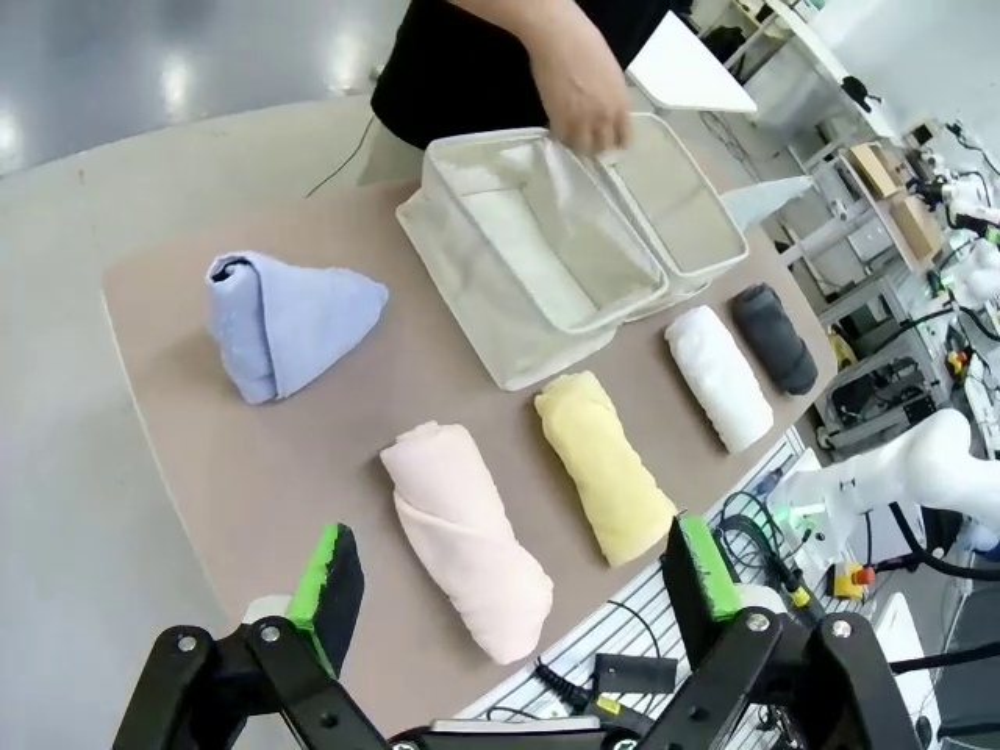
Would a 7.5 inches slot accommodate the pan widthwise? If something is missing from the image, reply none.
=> none
Find the pink roll. Give the pixel, then the depth in inches. If something is missing from the image, reply none.
=> (466, 536), 20.8 inches
